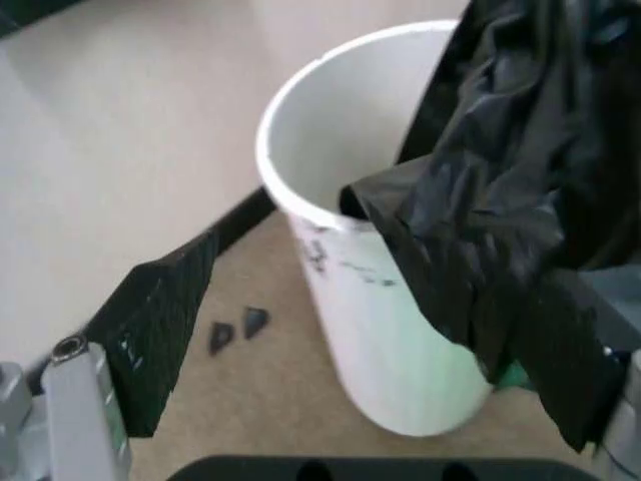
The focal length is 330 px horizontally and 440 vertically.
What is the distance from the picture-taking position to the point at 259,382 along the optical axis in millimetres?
471

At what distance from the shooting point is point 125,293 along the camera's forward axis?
8.8cm

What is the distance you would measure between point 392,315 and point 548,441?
252mm

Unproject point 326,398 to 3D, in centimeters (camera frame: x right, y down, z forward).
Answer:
(1.1, 15.7, 43.8)

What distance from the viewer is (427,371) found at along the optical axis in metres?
0.29

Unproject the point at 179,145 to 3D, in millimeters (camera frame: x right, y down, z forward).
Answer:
(-226, -120, 528)

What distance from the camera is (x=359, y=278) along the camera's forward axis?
23.6 centimetres

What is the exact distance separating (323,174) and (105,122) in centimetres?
32.1

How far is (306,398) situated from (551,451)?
28.6 cm

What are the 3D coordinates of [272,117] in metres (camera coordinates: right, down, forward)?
(-0.042, -0.088, 0.304)

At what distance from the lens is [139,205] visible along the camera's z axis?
0.52 meters

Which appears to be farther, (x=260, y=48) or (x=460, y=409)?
(x=260, y=48)

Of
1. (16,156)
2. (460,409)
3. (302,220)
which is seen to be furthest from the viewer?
(16,156)

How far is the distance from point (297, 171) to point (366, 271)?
0.473 feet

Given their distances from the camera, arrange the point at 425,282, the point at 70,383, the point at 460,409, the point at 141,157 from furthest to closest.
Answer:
the point at 141,157, the point at 460,409, the point at 425,282, the point at 70,383

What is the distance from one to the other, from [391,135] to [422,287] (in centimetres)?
32.2

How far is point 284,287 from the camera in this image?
56.3cm

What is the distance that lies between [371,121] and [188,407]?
1.287ft

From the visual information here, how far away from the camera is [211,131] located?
554mm

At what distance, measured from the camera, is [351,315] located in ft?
0.90

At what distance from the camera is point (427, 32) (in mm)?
354

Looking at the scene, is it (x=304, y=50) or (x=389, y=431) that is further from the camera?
(x=304, y=50)

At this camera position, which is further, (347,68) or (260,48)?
(260,48)
